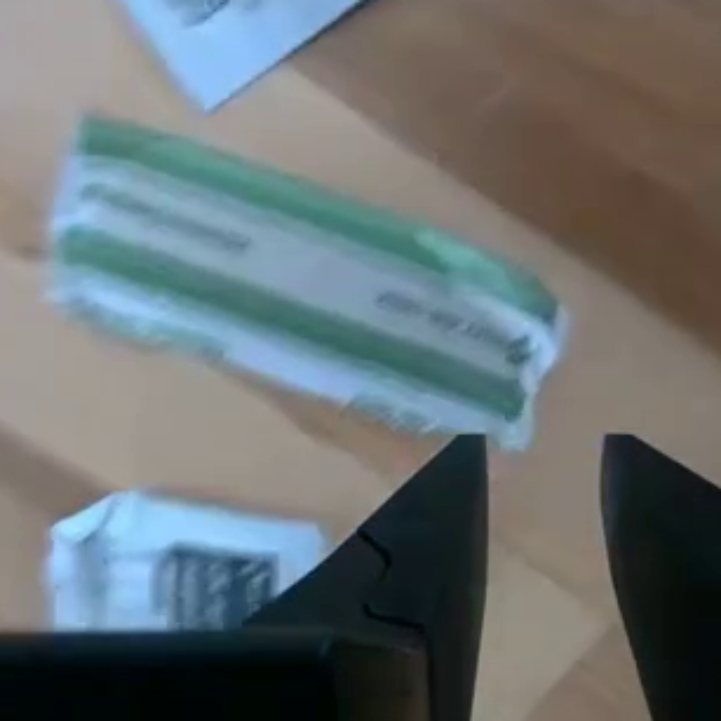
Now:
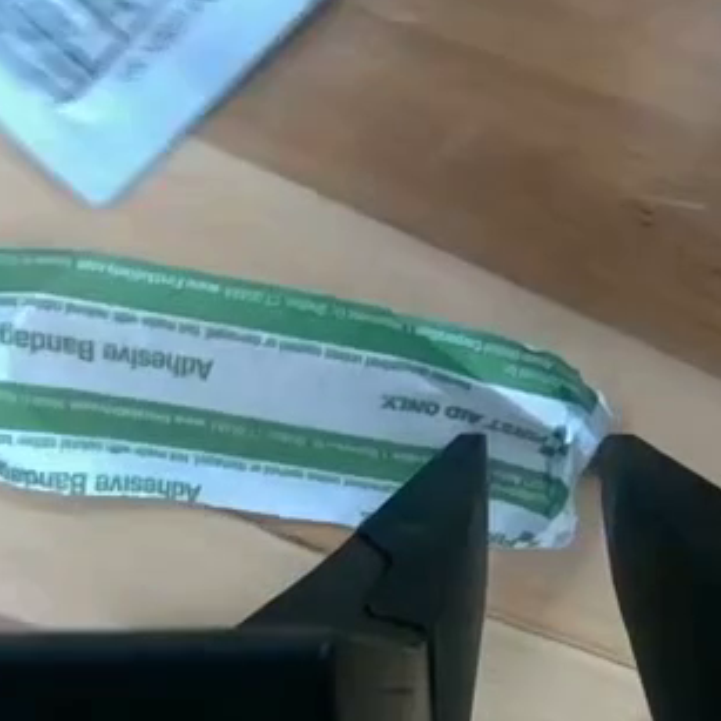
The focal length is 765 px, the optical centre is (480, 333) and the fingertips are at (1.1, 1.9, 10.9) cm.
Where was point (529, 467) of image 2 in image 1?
[495, 372]
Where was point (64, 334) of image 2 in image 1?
[152, 203]
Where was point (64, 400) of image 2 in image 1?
[138, 254]
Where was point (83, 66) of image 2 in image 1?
out of view
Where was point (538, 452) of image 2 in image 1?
[504, 359]
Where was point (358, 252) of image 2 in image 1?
[391, 171]
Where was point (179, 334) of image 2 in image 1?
[230, 213]
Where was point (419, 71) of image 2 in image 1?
[475, 39]
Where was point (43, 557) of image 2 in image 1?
[86, 395]
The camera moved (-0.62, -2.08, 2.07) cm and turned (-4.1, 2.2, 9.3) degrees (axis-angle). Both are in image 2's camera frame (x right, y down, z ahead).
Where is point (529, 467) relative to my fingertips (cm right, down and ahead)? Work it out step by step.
In image 1: (495, 372)
Lens distortion: small
With the camera's turn undone = (495, 372) rotated by (4.1, -2.2, -9.3) degrees = (467, 317)
Disparity in y = 317 - 467 = -150 px
Pixels from centre = 317 - 333 = -16 px
Depth = (focal length * move down - pixels from centre * move ahead) / disparity = (765 * (-2.08) - (-16) * 2.07) / (-150) = (-1591.2 - (-33.12)) / (-150) = -1558.08 / (-150) = 10.4 cm
Right of the camera = (x - centre x) * depth / focal length = (529 - 480) * 10.4 / 765 = 0.7 cm
Down from the camera = (y - centre y) * depth / focal length = (467 - 333) * 10.4 / 765 = 1.8 cm
Offset = (right, down, depth) - fingertips = (0.7, 1.8, 10.4) - (1.1, 1.9, 10.9) = (-0.4, -0.1, -0.5) cm
Would closing now pinch that exact spot? yes
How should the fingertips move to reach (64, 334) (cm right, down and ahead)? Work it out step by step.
In image 1: (152, 203)
Lens distortion: small
With the camera's turn undone = (152, 203) rotated by (4.1, -2.2, -9.3) degrees = (90, 202)
Disparity in y = 202 - 334 = -132 px
Pixels from centre = 202 - 333 = -131 px
Depth = (focal length * move down - pixels from centre * move ahead) / disparity = (765 * (-2.08) - (-131) * 2.07) / (-132) = (-1591.2 - (-271.17)) / (-132) = -1320.03 / (-132) = 10.0 cm
Right of the camera = (x - centre x) * depth / focal length = (64 - 480) * 10.0 / 765 = -5.4 cm
Down from the camera = (y - centre y) * depth / focal length = (334 - 333) * 10.0 / 765 = 0.0 cm
Offset = (right, down, depth) - fingertips = (-5.4, 0.0, 10.0) - (1.1, 1.9, 10.9) = (-6.5, -1.9, -0.9) cm
Would closing now pinch that exact spot? no
